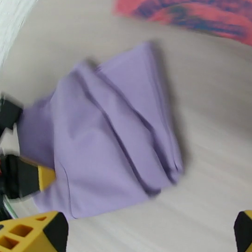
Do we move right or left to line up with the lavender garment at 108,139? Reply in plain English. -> I'd say left.
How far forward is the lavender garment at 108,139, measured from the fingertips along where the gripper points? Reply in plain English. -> 14.4 cm or so.
